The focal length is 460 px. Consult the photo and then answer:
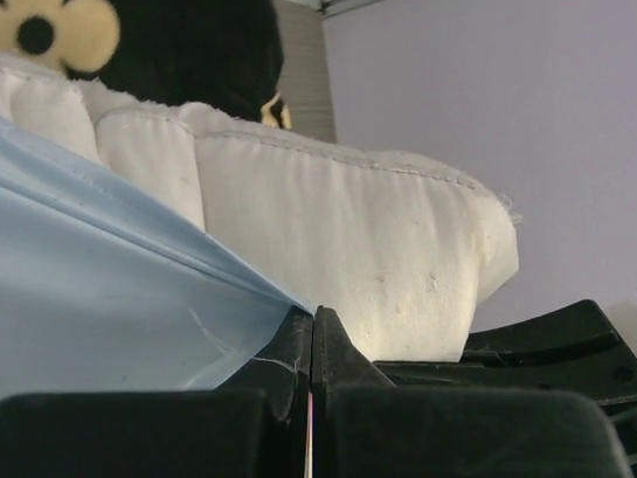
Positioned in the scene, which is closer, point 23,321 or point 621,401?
point 23,321

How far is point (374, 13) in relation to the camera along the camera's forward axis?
29.37 inches

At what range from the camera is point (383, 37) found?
2.450 ft

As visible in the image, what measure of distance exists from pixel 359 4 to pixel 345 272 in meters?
0.69

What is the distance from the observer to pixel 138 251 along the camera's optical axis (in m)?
0.16

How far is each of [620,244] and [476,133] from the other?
257 millimetres

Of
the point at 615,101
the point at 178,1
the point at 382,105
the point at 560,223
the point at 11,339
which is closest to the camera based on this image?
the point at 11,339

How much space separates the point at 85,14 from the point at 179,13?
82 millimetres

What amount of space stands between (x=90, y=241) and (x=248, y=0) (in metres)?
0.37

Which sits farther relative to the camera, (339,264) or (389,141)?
(389,141)

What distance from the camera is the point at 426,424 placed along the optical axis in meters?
0.03

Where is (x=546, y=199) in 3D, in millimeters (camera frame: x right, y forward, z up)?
(335, 672, 58)

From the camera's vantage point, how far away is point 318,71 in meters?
0.74

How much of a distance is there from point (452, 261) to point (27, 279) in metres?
0.17

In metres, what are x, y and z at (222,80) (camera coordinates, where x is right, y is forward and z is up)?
(-0.088, 0.423, 0.145)

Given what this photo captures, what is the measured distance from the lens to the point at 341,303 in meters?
0.18

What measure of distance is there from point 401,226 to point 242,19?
33.6cm

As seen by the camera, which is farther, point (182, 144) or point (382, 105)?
point (382, 105)

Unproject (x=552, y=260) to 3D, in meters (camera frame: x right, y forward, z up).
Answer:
(0.354, 0.688, -0.032)

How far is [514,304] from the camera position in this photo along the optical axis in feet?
2.41

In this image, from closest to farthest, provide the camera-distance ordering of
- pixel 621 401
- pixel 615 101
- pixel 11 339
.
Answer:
pixel 11 339
pixel 621 401
pixel 615 101

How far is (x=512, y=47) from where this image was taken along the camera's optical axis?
65.1 cm

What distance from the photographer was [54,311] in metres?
0.16
